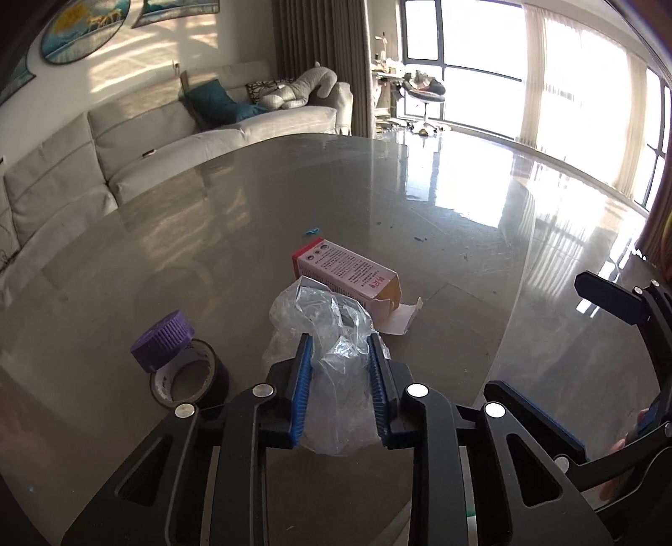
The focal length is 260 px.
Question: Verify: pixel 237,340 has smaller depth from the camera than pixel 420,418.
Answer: No.

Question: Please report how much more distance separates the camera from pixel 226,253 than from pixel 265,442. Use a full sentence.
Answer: Pixel 226,253 sits deeper in the scene than pixel 265,442, by 17.2 centimetres.

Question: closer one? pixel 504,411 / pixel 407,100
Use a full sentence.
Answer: In the depth comparison of pixel 504,411 and pixel 407,100, the closer one is pixel 504,411.

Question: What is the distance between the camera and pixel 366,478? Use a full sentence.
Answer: The z-distance from the camera to pixel 366,478 is 9.7 centimetres.

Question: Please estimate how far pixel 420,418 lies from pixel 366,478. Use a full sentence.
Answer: The segment joining pixel 420,418 and pixel 366,478 has a length of 6.3 centimetres.

